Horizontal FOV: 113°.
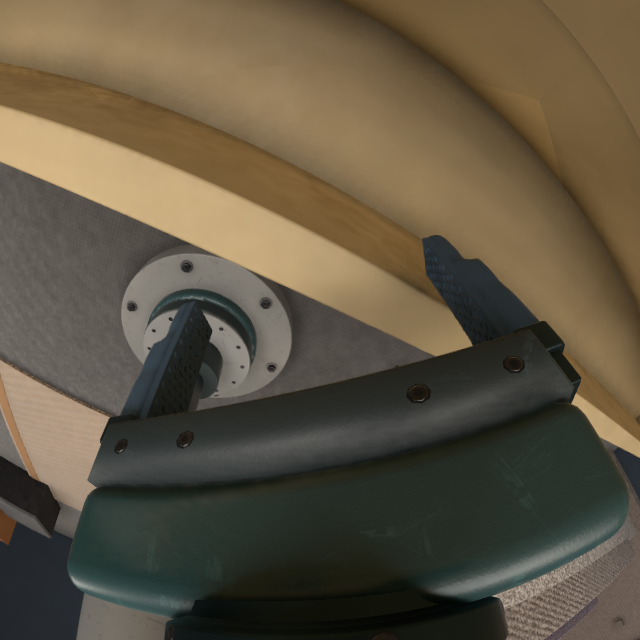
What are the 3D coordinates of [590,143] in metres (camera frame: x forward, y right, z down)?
(0.144, 0.185, -0.121)

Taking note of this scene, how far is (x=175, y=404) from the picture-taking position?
4.41 inches

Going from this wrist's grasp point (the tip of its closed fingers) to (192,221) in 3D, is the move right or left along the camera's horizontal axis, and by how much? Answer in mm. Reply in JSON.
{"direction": "left", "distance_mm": 47}

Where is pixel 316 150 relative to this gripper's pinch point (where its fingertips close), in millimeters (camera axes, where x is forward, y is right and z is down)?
(95, 2, -126)

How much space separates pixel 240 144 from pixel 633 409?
1067 millimetres

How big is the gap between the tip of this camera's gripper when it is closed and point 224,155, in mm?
90

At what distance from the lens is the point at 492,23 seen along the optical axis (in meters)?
0.104

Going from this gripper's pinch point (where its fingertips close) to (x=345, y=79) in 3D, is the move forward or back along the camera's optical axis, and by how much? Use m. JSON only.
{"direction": "forward", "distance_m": 0.060}

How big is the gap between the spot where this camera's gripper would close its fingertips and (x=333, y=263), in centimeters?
2.1

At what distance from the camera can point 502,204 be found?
27.7cm

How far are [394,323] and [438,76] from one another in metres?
0.224

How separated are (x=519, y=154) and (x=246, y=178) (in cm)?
26.9

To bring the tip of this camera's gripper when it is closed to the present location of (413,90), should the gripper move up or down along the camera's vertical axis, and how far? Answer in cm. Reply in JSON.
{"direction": "up", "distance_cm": 17.6}

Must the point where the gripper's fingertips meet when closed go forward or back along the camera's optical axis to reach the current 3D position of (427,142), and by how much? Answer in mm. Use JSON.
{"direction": "forward", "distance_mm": 92}

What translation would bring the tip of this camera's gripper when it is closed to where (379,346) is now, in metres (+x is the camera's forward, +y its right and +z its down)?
(0.595, 0.143, 0.078)

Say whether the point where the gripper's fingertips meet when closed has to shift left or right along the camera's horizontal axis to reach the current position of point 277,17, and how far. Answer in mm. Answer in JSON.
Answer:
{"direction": "left", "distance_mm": 29}

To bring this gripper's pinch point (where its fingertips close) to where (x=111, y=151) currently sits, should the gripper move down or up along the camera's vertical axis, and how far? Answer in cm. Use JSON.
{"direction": "up", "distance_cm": 5.1}

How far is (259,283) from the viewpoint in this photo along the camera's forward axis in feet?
1.919

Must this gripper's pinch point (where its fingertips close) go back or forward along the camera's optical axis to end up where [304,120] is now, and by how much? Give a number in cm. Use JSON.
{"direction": "forward", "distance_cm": 8.0}

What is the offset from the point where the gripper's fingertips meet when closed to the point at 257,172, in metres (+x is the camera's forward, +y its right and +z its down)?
(0.011, -0.029, -0.065)
